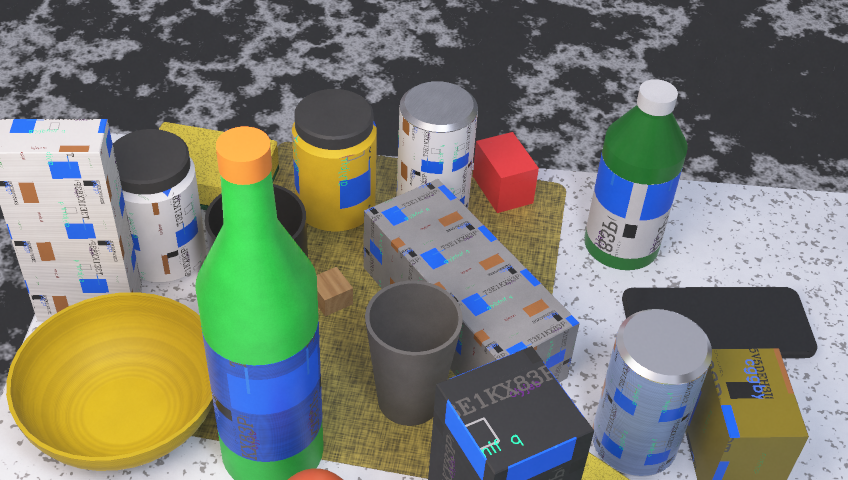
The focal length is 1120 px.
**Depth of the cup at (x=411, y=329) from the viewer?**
The distance between the lens and the cup at (x=411, y=329) is 85 cm.

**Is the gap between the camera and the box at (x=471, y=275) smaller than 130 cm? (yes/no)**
yes

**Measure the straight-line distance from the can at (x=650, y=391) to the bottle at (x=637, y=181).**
The can at (x=650, y=391) and the bottle at (x=637, y=181) are 21 cm apart.

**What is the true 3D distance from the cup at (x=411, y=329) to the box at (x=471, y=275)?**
The cup at (x=411, y=329) and the box at (x=471, y=275) are 6 cm apart.

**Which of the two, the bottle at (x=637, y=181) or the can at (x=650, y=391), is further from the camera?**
Measured from the camera, the farther of the bottle at (x=637, y=181) and the can at (x=650, y=391) is the bottle.

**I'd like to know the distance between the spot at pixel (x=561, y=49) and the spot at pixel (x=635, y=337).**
Measured point to point, the spot at pixel (x=561, y=49) and the spot at pixel (x=635, y=337) are 200 cm apart.

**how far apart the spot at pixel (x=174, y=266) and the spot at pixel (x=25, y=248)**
The 3D distance between the spot at pixel (x=174, y=266) and the spot at pixel (x=25, y=248) comes to 13 cm.

